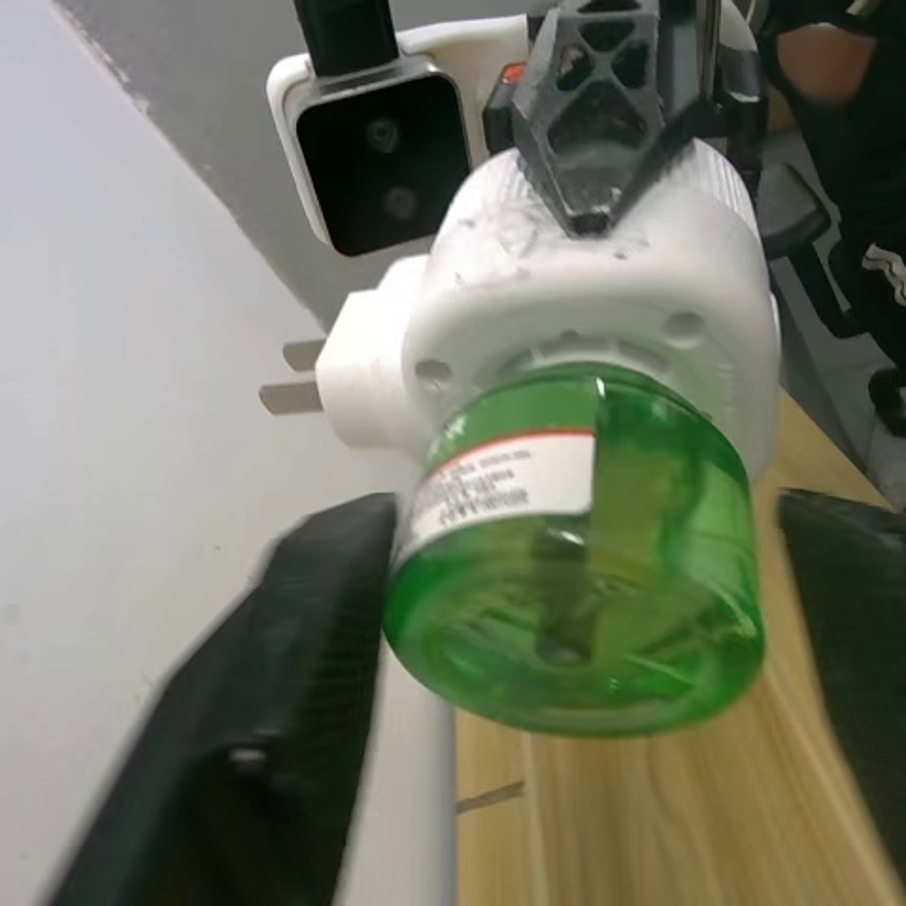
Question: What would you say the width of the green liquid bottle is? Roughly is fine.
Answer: 4 centimeters.

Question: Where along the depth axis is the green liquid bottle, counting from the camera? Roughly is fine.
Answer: 8 centimeters.

